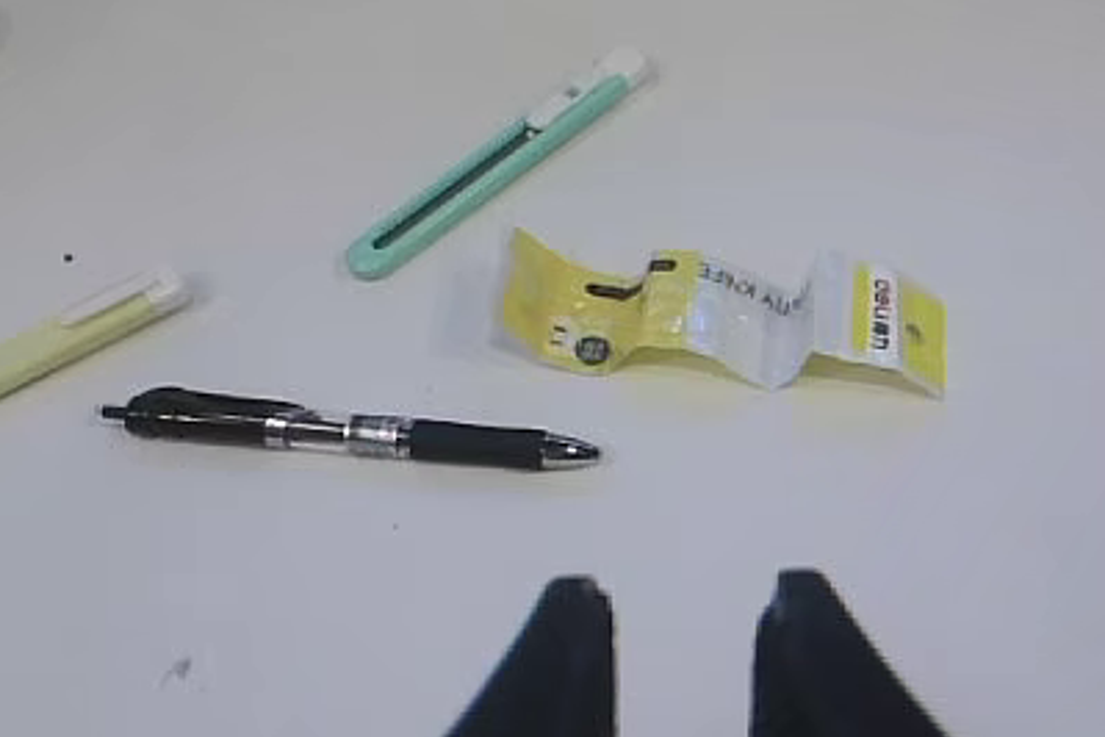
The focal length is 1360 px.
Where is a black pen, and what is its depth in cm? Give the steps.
Position in the image: (350, 433)
Edges: (104, 406), (600, 458)
Span in the image = sqrt((600 - 104)**2 + (458 - 406)**2) = 499 px
Actual span ~ 14.6 cm
Distance = focal length * actual span / span in the image = 1360 * 14.6 / 499 = 39.8 cm
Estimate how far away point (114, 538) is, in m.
0.378
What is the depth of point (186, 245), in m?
0.444
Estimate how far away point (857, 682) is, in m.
0.095
